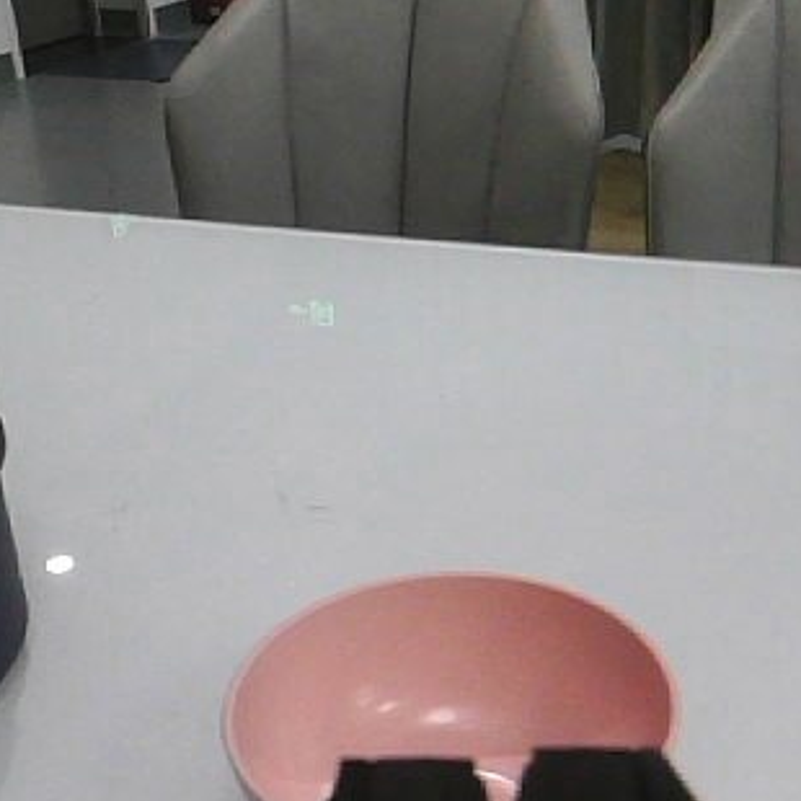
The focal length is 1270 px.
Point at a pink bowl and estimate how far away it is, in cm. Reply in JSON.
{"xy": [471, 667], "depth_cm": 43.5}
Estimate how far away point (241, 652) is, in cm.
49.9
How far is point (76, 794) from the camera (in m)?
0.431
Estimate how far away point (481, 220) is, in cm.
140.1
